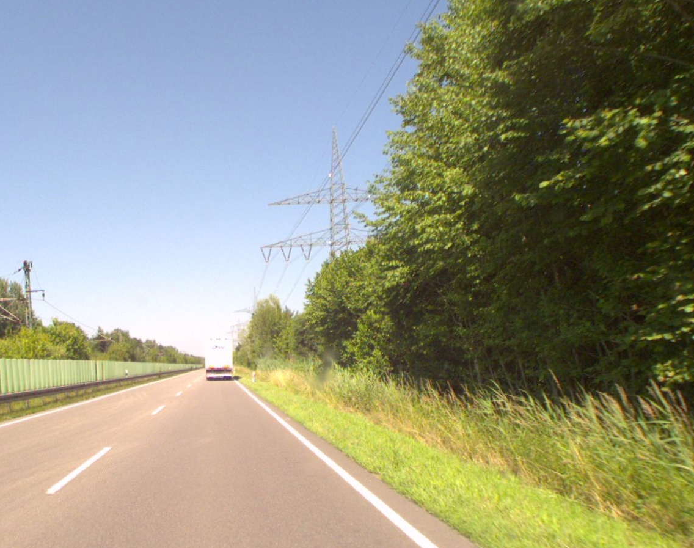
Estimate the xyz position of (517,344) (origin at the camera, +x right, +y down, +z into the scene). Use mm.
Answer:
(3445, 1560, 13795)

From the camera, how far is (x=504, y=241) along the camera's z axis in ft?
38.8

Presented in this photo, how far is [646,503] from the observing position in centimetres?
623

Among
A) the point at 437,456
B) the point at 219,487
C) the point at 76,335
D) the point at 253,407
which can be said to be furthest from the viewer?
the point at 76,335

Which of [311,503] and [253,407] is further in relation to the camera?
[253,407]

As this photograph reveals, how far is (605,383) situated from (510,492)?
489 cm

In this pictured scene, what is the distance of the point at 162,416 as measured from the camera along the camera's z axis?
16.5 meters

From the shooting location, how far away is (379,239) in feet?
59.1

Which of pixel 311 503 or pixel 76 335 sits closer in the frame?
pixel 311 503

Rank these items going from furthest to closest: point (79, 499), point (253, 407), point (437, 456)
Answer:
point (253, 407) → point (437, 456) → point (79, 499)

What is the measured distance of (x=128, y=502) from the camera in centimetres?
595

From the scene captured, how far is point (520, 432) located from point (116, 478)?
5.74 meters

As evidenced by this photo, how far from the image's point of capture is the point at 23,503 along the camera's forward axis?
5.69m

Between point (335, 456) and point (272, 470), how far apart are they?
5.30ft

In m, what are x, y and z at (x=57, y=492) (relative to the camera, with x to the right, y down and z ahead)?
(-3.46, 2.56, 6.29)

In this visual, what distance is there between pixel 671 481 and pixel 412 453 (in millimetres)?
3480

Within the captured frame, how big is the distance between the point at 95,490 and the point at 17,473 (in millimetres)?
1909

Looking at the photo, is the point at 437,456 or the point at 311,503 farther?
the point at 437,456

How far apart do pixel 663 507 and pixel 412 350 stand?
50.4 ft

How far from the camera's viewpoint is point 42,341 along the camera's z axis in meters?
31.9

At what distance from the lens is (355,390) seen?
63.4ft

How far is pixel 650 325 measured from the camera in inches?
369

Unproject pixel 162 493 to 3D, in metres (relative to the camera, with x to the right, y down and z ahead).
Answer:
(-2.16, 2.54, 6.48)
